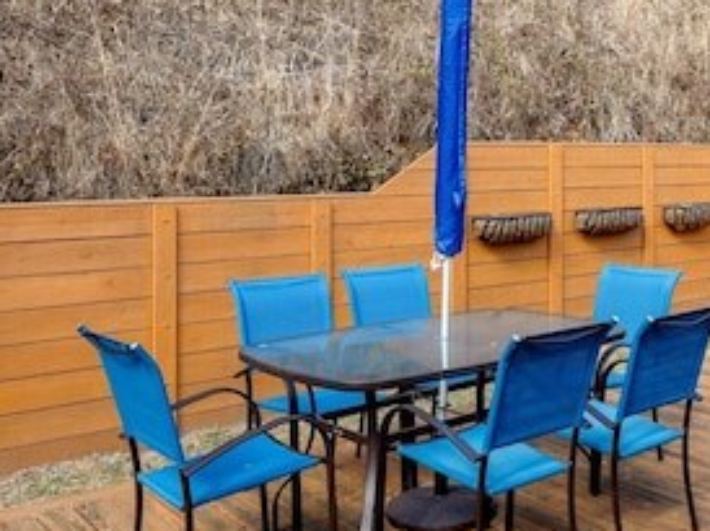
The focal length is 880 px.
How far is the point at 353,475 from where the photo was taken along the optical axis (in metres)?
3.76

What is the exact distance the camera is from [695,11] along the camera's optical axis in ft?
27.3

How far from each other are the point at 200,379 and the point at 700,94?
17.6ft

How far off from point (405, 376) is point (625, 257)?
4.19 m

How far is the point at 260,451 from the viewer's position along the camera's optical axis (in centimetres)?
299

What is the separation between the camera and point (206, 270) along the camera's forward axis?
15.2 ft

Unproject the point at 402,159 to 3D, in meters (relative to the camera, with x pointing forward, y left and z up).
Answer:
(5.88, -0.34, 0.71)

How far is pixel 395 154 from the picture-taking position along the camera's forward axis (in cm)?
591

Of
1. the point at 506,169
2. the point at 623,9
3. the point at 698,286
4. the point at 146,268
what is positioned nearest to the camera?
the point at 146,268

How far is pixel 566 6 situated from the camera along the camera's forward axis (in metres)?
8.04

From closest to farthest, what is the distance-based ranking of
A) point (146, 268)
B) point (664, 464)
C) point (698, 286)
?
point (664, 464), point (146, 268), point (698, 286)

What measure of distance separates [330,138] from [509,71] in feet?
7.11

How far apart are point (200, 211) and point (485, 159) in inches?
79.0

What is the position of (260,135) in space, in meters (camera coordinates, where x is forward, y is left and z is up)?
(5.55, 0.55, 0.80)

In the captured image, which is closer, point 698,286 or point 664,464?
point 664,464

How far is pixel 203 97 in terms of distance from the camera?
5831 millimetres

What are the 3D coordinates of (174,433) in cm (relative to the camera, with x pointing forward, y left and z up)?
(249, 46, -45)

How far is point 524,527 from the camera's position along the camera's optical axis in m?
3.11

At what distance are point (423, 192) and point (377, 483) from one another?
279 centimetres

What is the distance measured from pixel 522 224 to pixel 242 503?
291 cm

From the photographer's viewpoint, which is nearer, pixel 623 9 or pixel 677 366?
pixel 677 366

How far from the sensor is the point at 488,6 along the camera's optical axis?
783 centimetres
